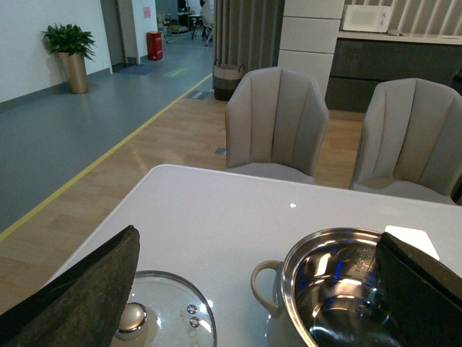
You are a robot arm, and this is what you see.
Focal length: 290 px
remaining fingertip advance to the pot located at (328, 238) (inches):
9.5
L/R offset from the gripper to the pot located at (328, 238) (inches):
5.3 to the right
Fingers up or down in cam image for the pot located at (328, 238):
down
